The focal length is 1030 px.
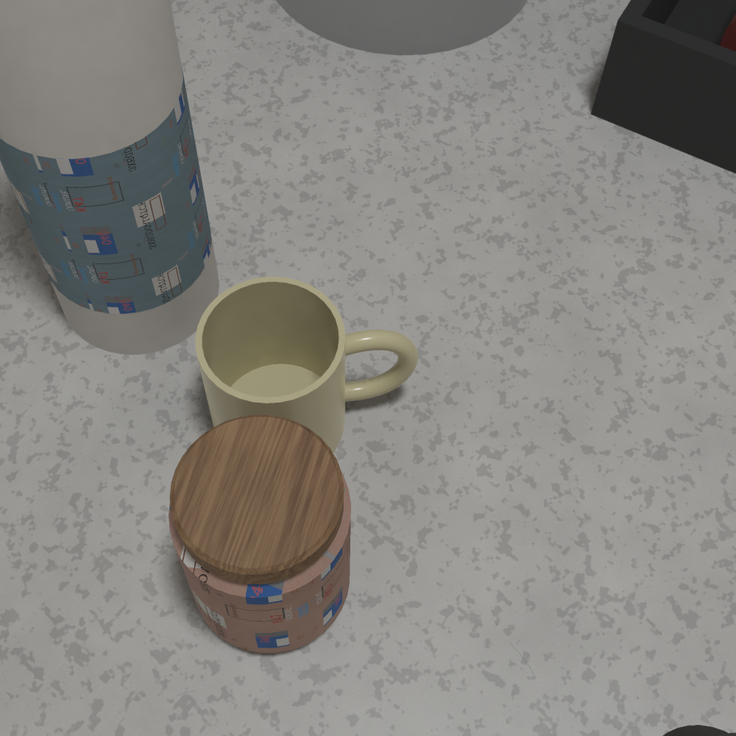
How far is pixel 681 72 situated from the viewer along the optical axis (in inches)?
23.59

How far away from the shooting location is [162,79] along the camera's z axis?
0.42 meters

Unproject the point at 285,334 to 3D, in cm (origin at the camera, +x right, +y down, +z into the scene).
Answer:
(-4.2, -1.7, 52.9)

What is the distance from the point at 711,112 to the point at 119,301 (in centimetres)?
36.0

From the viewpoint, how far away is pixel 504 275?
0.59 meters

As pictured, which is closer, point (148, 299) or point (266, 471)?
point (266, 471)

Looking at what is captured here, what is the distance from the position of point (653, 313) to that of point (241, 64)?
1.018ft

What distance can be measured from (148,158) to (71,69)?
6.3cm

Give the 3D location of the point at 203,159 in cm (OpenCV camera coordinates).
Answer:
(-10.1, -12.8, 63.3)

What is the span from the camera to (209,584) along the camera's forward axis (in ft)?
1.33

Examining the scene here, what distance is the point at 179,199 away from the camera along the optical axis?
48.2cm

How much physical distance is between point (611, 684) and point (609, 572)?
0.05 meters

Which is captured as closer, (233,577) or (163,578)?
(233,577)

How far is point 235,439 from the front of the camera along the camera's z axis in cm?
41.7

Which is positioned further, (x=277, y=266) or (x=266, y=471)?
(x=277, y=266)

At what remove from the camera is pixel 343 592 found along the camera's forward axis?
1.538 ft

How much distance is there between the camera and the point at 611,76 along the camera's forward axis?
627 mm
